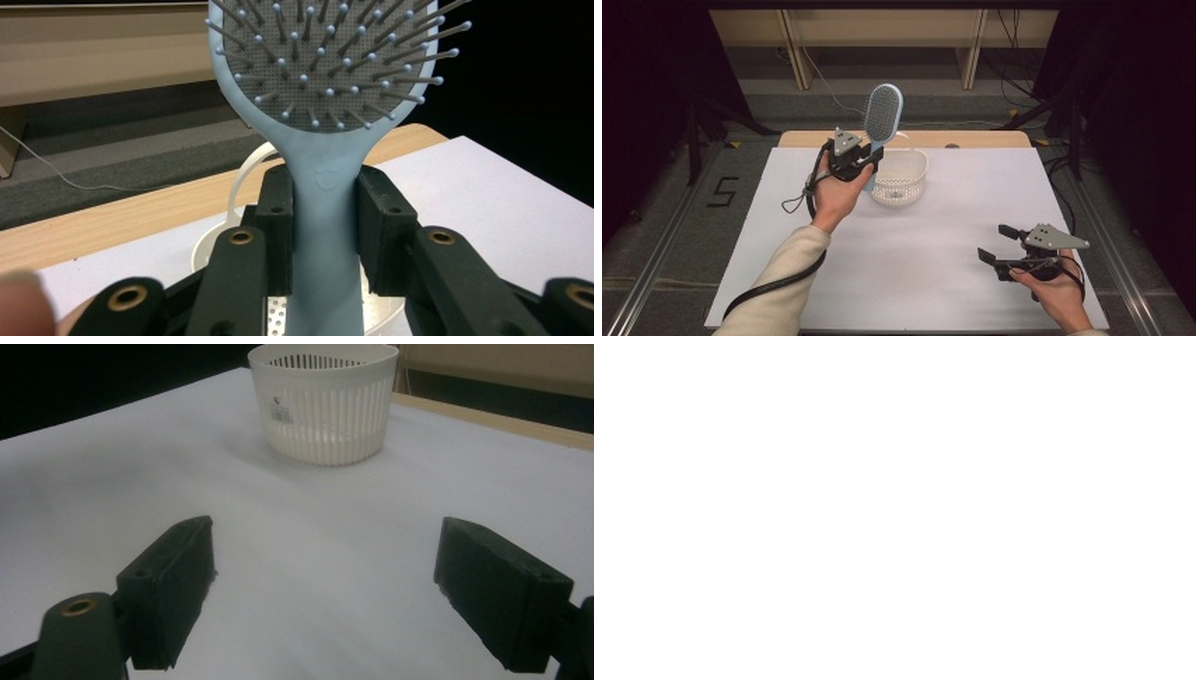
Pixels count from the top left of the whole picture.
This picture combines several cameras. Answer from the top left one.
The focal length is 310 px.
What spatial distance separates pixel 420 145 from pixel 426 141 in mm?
24

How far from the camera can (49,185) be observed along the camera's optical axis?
1.328 m

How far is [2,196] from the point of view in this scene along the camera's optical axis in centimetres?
125.6

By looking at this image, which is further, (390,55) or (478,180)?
(478,180)

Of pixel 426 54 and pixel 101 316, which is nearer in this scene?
pixel 101 316

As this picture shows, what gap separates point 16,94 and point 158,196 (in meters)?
1.238

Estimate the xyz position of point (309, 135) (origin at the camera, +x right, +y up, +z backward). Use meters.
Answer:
(0.003, 0.010, -0.090)

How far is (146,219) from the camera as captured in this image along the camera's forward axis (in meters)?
0.378

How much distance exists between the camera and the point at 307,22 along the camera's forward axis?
0.079 metres

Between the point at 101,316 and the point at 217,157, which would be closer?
the point at 101,316

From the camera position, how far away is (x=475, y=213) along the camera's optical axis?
395mm

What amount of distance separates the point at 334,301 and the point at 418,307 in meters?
0.029

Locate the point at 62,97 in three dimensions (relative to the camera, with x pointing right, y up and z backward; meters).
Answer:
(-0.992, 0.301, -1.273)

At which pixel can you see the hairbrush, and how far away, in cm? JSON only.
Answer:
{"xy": [325, 105], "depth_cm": 8.9}

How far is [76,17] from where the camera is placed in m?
1.163

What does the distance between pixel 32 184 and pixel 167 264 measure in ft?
4.775

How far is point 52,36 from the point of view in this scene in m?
1.156

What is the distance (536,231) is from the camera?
377 millimetres
